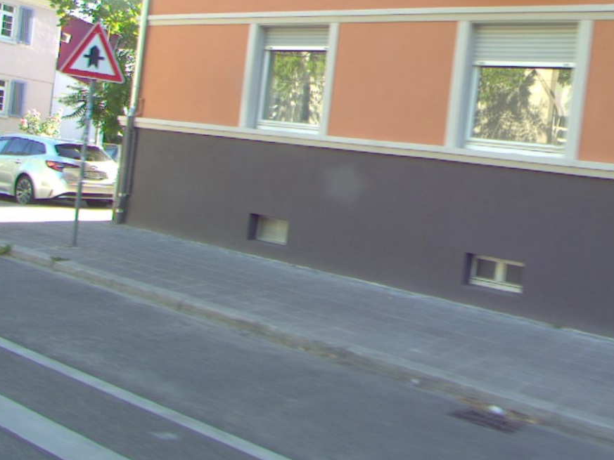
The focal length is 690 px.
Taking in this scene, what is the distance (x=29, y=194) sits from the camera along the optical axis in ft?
49.0

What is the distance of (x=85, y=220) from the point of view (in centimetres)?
1308

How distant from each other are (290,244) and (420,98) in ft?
9.19

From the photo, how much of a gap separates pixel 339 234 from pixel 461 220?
1.87 meters

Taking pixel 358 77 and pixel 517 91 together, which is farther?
pixel 517 91

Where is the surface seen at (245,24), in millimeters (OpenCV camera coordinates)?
(-915, -3024, 10754)

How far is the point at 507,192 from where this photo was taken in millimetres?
7906

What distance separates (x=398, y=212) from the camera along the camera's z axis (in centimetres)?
889

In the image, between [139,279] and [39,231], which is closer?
[139,279]

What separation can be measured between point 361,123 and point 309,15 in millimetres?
1776

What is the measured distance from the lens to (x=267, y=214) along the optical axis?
10.4 meters

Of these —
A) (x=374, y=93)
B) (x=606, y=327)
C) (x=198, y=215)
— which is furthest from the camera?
(x=198, y=215)

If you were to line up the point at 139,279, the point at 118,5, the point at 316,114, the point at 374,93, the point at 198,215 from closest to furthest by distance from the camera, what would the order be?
the point at 139,279 < the point at 374,93 < the point at 316,114 < the point at 198,215 < the point at 118,5

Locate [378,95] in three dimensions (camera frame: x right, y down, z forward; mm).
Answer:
(944, -1721, 9152)

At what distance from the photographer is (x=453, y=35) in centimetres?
841

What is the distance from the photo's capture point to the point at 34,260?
940cm

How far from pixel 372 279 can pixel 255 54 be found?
388 cm

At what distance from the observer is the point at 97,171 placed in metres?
15.2

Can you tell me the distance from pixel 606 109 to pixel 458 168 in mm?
1908

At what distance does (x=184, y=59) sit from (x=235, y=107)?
1.43m

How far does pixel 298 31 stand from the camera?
10.3 meters

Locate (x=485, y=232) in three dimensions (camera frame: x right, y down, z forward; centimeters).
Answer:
(212, 3, 807)

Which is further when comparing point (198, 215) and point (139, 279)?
point (198, 215)
